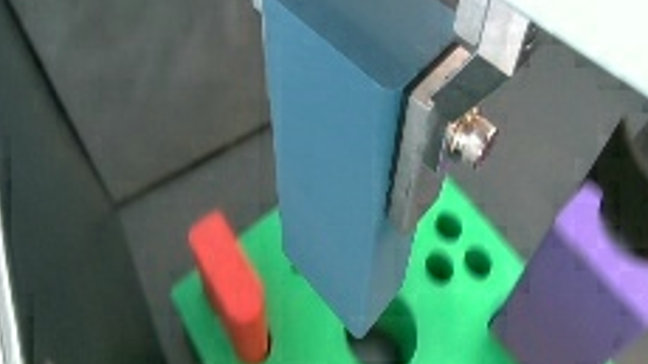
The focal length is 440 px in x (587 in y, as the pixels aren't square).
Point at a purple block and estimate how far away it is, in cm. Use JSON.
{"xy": [581, 300], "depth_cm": 24.1}
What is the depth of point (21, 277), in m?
0.228
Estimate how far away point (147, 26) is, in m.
0.404
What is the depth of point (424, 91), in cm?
11.0
